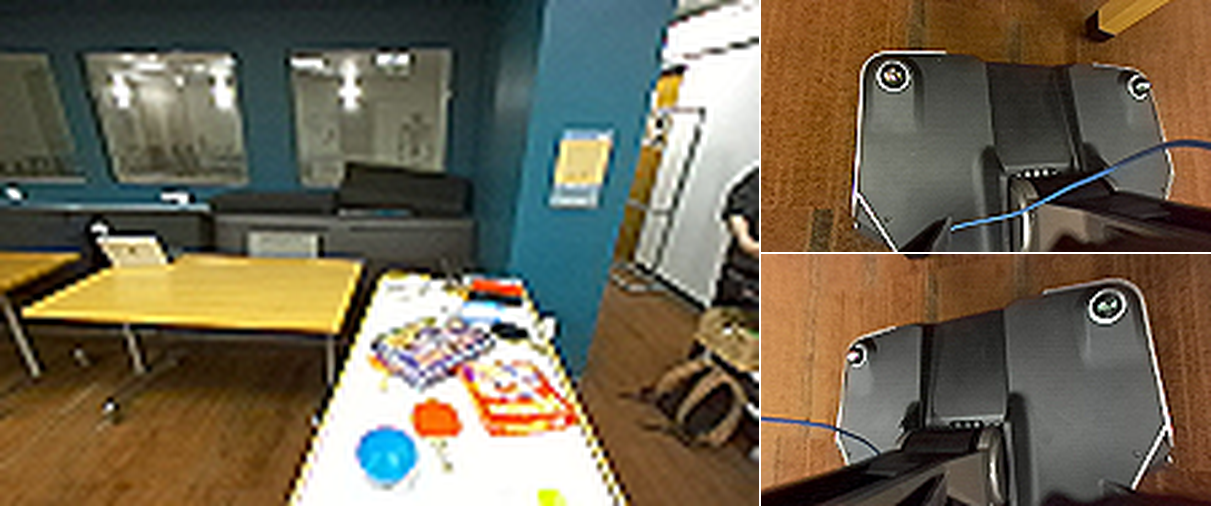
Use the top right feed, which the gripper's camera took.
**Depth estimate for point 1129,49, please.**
About 96.8 centimeters

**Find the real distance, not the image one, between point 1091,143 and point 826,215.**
About 65.1 centimeters

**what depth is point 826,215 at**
About 60.6 centimeters

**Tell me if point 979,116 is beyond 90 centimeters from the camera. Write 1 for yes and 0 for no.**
0

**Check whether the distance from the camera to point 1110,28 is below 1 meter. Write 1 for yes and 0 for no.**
1

